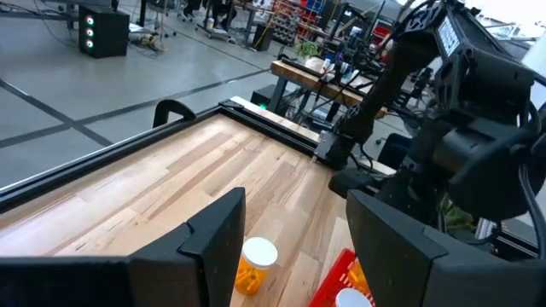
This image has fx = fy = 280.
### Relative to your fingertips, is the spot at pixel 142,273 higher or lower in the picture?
The spot at pixel 142,273 is lower in the picture.

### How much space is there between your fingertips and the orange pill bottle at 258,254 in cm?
About 25.8 cm straight-line.

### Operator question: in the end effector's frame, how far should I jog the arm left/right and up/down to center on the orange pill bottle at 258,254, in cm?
In the tool frame, pointing the fingers straight at the orange pill bottle at 258,254 calls for a shift of 3.1 cm to the left and 17.8 cm down.

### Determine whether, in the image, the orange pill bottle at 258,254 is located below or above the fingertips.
The orange pill bottle at 258,254 appears below the fingertips in the image.

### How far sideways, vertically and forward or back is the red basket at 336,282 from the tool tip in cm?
Looks like 6.9 cm to the right, 22.2 cm down and 18.4 cm forward.

